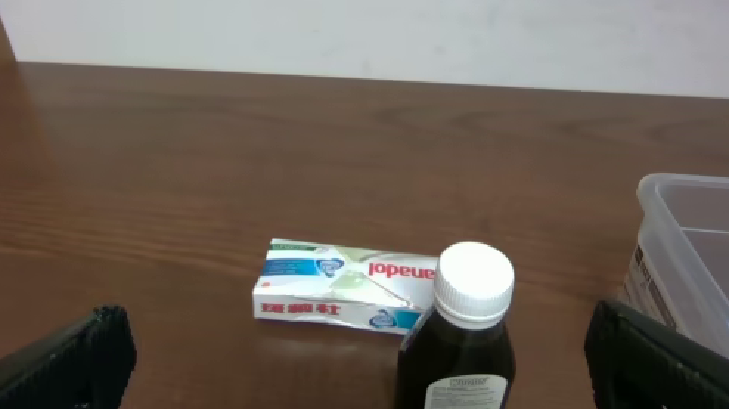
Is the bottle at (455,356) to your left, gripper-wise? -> No.
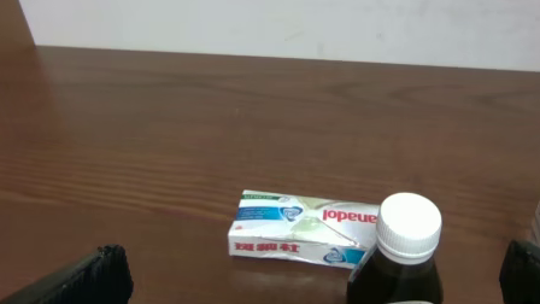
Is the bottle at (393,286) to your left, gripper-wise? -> No.
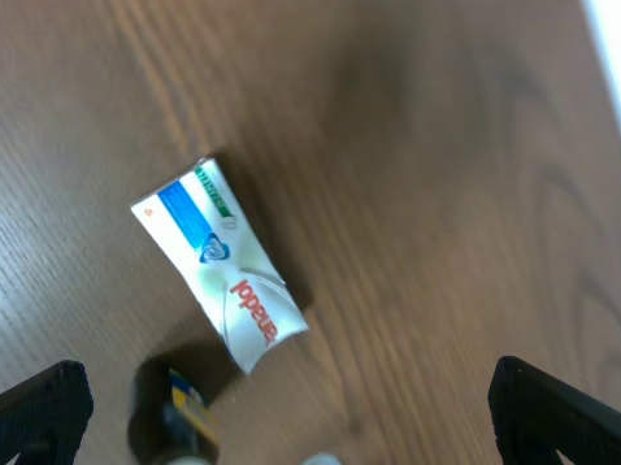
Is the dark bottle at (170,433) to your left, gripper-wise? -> Yes.
